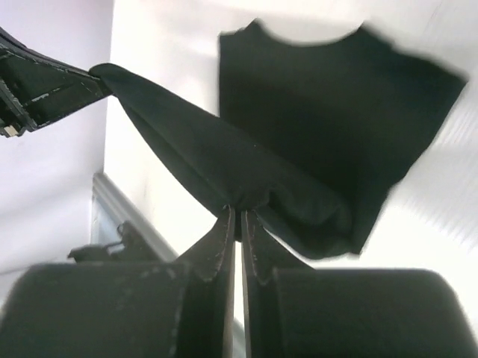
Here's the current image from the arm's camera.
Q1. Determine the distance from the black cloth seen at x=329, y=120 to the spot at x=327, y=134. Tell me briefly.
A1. 0.6 inches or so.

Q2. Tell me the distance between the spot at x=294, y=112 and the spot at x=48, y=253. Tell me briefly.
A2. Straight line: 32.6 inches.

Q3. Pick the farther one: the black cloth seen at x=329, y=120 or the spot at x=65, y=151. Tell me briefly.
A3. The spot at x=65, y=151, I'd say.

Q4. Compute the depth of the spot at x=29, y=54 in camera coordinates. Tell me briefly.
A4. I'd say 10.0 inches.

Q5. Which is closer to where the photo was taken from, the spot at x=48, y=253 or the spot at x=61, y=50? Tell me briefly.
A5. The spot at x=61, y=50, it seems.

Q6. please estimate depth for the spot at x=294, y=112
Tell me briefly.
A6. Around 12.9 inches.

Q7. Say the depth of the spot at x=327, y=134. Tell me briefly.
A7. Roughly 11.9 inches.

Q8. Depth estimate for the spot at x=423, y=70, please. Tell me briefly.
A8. 9.6 inches or so.

